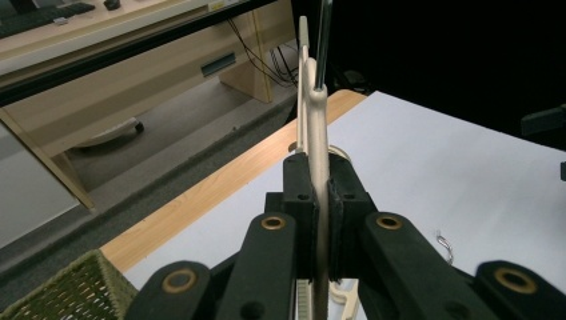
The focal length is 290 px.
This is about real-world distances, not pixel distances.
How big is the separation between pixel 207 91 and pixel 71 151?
94.1cm

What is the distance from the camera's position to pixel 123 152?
5.580 feet

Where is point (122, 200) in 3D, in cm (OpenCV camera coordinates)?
(-78.8, 19.9, 140.6)

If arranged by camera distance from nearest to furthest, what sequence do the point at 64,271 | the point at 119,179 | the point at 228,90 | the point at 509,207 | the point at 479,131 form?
the point at 64,271
the point at 509,207
the point at 479,131
the point at 119,179
the point at 228,90

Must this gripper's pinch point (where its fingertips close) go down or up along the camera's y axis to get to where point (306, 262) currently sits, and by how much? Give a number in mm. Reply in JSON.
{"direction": "down", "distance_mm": 21}

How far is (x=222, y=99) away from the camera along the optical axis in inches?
78.33

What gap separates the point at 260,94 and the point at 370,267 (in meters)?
1.851

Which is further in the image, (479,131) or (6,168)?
(6,168)

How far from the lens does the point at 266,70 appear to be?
5.659 ft

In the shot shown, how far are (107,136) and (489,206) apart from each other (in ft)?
6.083

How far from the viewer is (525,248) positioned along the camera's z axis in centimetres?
36.8

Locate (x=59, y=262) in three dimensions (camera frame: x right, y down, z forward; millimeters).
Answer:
(-933, 426, 1194)

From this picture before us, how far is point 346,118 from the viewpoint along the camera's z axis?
0.629m

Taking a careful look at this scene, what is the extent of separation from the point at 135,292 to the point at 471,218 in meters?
0.459

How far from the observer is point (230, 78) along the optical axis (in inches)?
79.99

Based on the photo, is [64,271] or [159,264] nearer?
[64,271]

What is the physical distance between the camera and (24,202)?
3.854 ft

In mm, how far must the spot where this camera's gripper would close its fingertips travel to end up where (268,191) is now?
394

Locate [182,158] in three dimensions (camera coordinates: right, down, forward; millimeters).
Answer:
(-553, -10, 1580)

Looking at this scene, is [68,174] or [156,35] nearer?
[156,35]

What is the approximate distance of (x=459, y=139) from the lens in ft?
1.738

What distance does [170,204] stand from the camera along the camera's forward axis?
538mm

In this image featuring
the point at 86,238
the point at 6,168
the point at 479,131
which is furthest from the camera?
the point at 86,238

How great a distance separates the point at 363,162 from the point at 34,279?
139.0 centimetres

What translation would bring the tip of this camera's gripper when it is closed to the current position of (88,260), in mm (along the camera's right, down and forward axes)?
(-220, 101, 196)

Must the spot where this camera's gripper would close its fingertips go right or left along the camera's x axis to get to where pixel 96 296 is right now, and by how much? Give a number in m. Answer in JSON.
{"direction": "left", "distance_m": 0.229}

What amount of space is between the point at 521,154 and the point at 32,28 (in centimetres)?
164.1
